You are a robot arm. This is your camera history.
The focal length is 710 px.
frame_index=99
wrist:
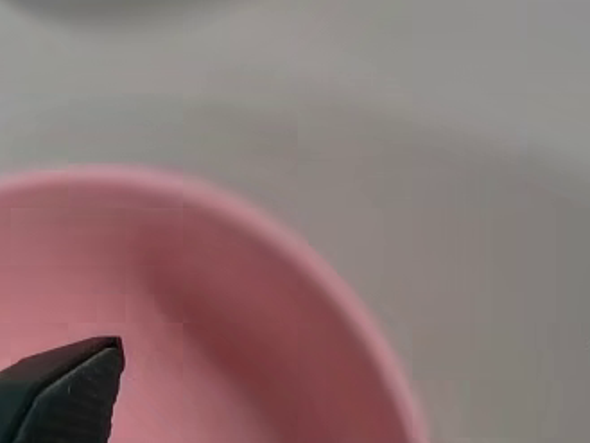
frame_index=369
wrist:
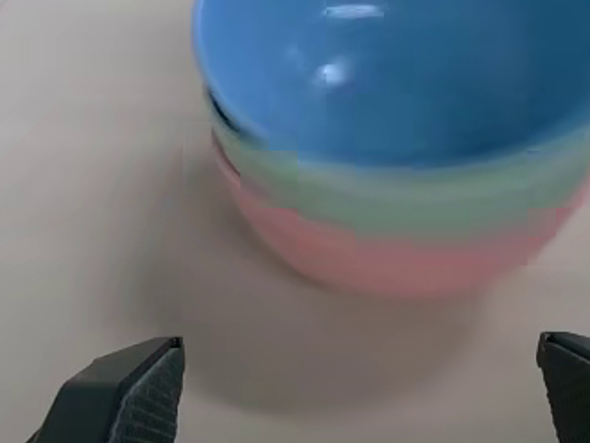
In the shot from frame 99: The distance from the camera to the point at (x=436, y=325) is 6.1 in.
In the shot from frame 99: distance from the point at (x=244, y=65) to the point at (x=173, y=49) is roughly 0.9 in
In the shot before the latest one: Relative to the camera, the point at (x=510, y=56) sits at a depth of 7.4 in.
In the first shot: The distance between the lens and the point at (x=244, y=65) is 7.9 in.
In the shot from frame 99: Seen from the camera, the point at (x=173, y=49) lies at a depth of 8.2 in.
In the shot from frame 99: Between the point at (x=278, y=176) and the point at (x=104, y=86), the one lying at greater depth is the point at (x=104, y=86).
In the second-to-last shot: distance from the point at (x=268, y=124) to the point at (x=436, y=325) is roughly 2.8 in
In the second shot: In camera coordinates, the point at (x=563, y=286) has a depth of 10.0 in.
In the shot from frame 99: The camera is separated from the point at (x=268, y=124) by 7.5 in.
